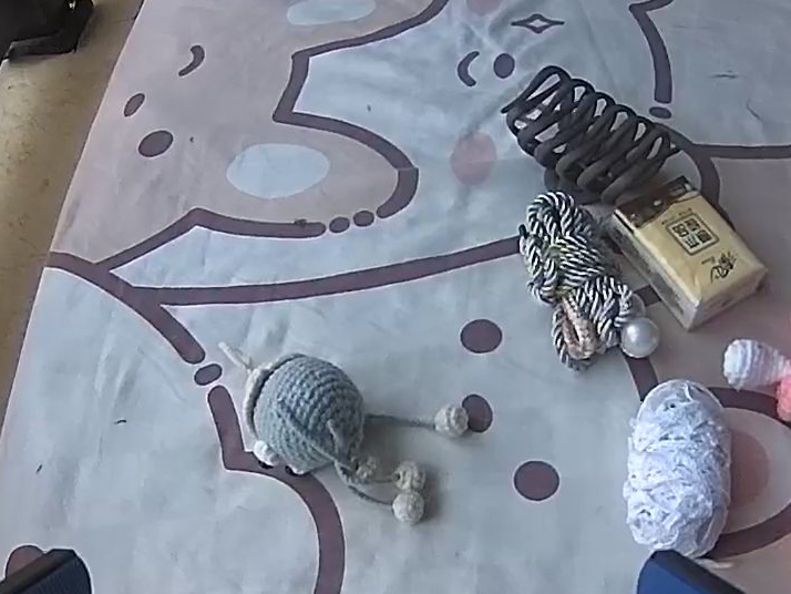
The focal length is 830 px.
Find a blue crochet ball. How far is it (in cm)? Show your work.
Pixel: (307, 405)
Edge pixels: (269, 374), (352, 457)
Size in pixels = √((352 - 269)² + (457 - 374)²) = 117 px
True size ≈ 5.4 cm
Distance = focal length × true size / size in pixels = 830 × 5.4 / 117 = 38.3 cm
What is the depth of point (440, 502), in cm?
38.9
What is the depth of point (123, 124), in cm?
55.4
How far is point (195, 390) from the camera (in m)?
0.436
